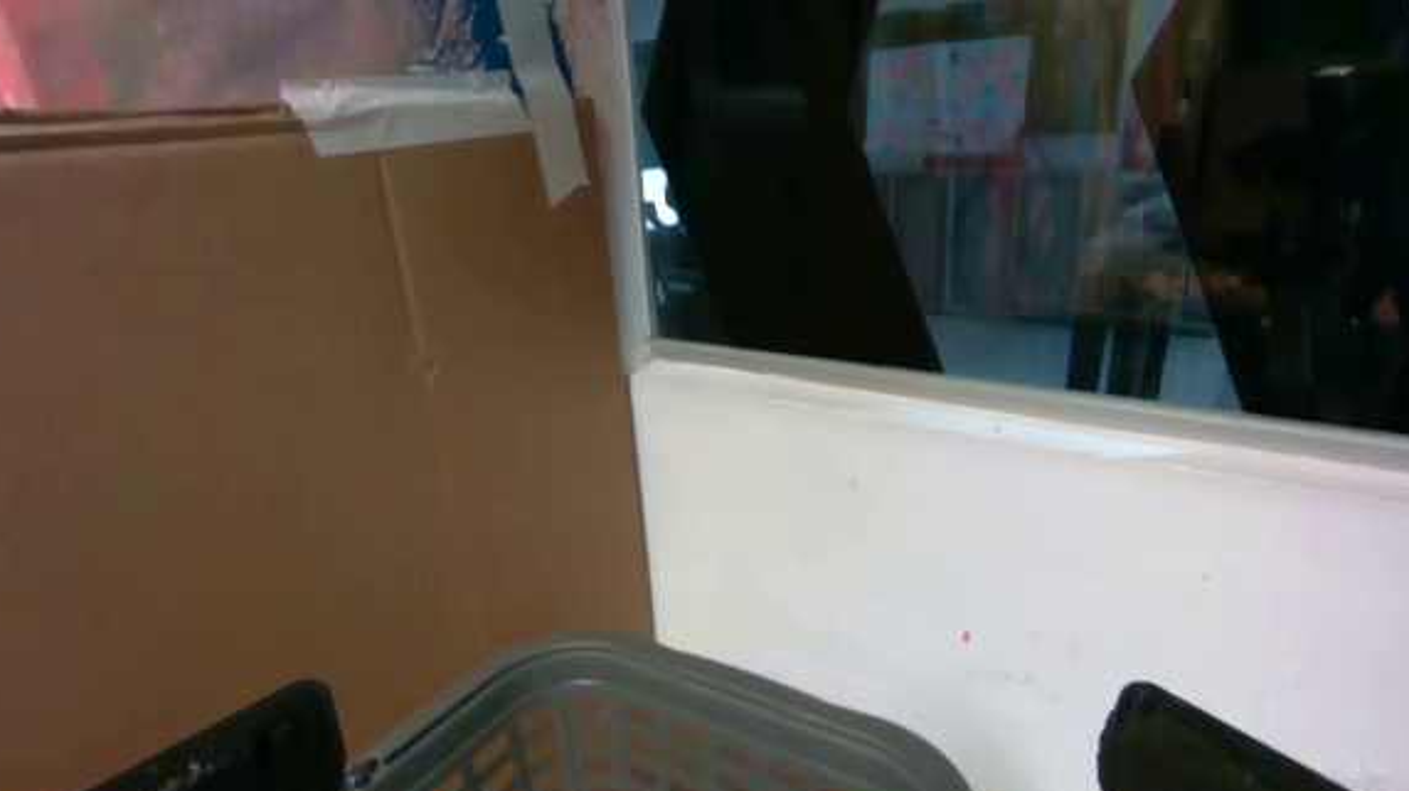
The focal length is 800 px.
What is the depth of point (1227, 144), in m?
0.50
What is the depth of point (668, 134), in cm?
74.4
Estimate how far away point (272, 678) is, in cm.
54.2
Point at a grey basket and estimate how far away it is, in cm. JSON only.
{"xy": [614, 765], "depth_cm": 51.8}
